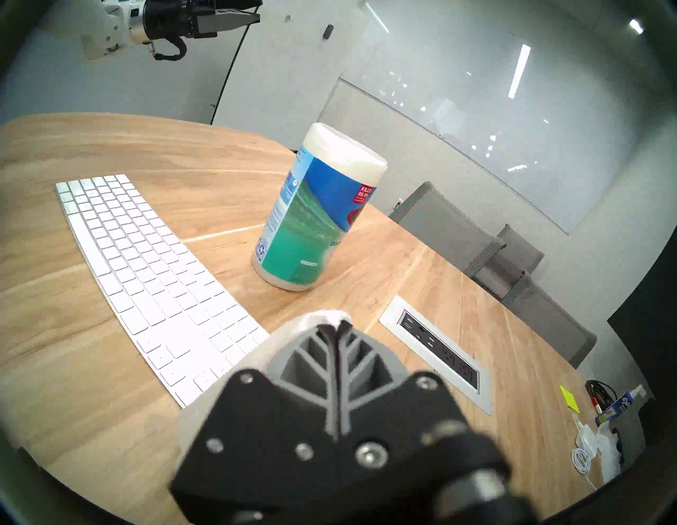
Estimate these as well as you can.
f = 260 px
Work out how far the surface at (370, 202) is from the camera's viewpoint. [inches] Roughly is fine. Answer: 110
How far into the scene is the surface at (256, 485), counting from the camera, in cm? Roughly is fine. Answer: 4
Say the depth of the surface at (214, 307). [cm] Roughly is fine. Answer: 27
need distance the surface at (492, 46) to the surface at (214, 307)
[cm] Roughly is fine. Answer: 299
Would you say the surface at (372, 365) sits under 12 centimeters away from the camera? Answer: yes
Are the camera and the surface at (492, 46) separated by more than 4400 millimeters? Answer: no
